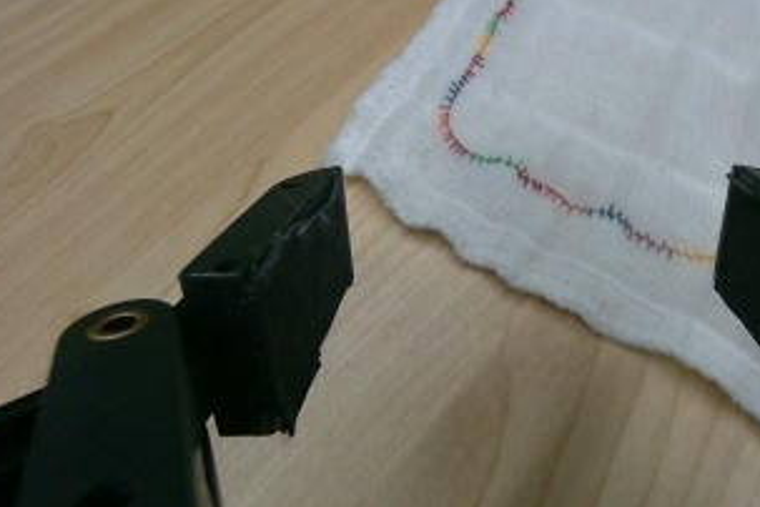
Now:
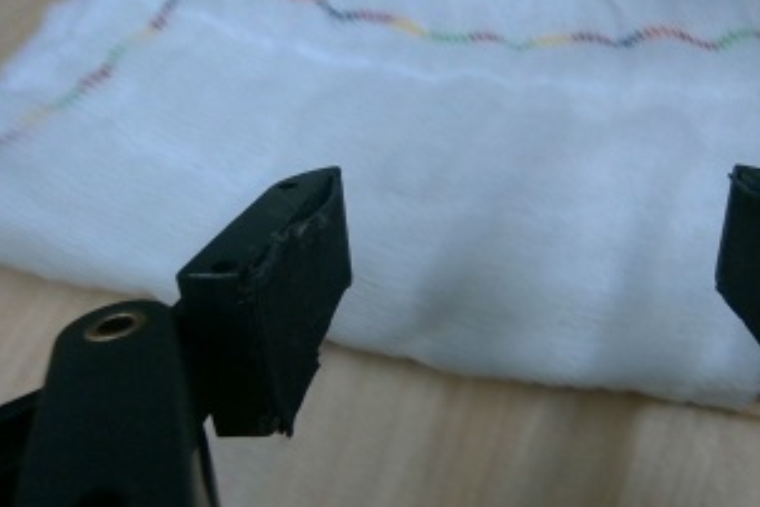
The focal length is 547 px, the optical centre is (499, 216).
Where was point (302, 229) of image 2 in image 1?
on the gripper
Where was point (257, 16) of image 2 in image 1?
out of view
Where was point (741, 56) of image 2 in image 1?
out of view
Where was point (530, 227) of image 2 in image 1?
out of view
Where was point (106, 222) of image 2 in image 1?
out of view
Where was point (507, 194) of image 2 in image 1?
out of view
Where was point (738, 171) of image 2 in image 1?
on the gripper
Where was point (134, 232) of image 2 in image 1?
out of view
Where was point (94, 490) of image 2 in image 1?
on the gripper
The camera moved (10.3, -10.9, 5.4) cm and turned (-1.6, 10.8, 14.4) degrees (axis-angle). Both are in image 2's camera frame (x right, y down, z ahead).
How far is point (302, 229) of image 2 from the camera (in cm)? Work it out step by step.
Match in image 1: it moves with the camera, so can't triangulate
Depth by eye ≈ 8.1 cm
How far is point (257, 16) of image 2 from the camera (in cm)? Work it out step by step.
Match in image 1: out of view, so can't triangulate
Depth by eye ≈ 19.9 cm
